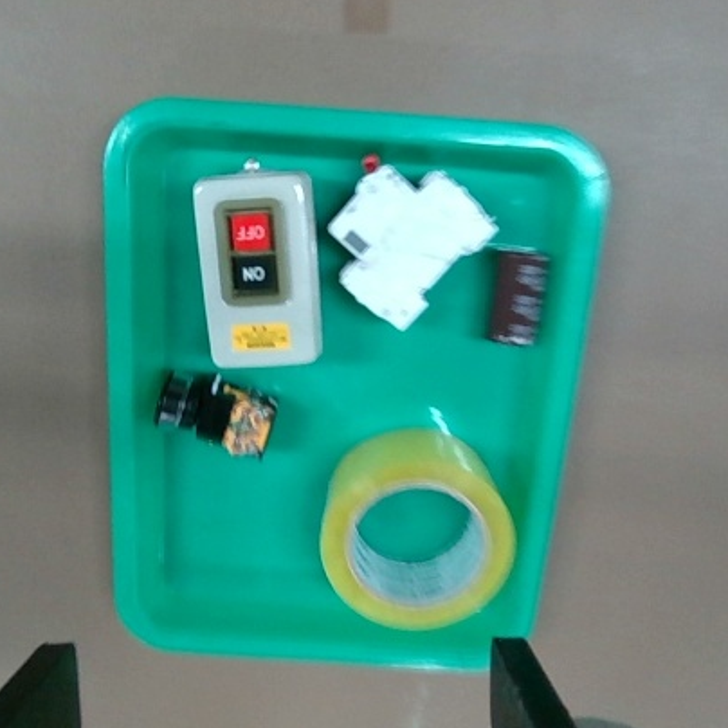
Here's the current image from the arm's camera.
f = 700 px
Q1. Gust hitting the green tray seen at (215,534) on its centre-facing side: would it move right or left in the photo?
A1. Left.

Q2. If horizontal pixel positions are counted from the image's right edge, is the yellow tape roll's value larger or smaller than the gripper's?
A2. Smaller.

Q3. If an object sitting exactly at the photo's centre swapped places with the green tray seen at (215,534), which way would the green tray seen at (215,534) move, left or right?
A3. Right.

